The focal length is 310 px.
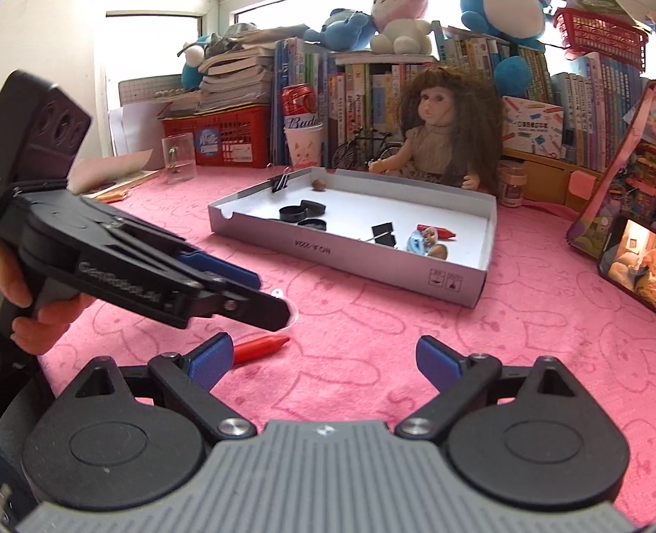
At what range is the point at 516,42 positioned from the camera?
1.345 ft

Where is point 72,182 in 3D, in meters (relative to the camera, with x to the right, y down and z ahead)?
(-0.590, -0.192, 0.522)

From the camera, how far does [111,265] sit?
98 millimetres

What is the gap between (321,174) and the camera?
50.8 cm

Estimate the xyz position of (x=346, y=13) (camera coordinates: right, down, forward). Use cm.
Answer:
(4.4, -58.8, 55.0)

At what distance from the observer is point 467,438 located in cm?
5.0

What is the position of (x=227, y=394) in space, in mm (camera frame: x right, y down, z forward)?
(-60, 76, 168)

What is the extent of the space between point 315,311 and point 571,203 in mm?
502

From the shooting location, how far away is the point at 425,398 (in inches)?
6.44

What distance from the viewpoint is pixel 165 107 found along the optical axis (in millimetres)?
747

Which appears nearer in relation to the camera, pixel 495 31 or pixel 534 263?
pixel 534 263

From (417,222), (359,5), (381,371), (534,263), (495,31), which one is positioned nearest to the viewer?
(381,371)

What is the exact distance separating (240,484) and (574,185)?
0.48m

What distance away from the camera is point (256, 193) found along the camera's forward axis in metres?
0.41

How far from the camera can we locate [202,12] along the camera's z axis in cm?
72.9

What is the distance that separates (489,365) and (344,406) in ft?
0.34

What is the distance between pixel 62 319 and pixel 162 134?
85.0cm

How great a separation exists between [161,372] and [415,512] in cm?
7.1

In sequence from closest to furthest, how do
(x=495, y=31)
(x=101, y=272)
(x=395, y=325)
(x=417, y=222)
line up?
(x=101, y=272), (x=395, y=325), (x=417, y=222), (x=495, y=31)

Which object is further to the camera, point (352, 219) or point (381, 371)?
point (352, 219)

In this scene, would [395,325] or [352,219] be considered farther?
[352,219]

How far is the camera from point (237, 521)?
32 mm

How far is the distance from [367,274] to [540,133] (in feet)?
1.45
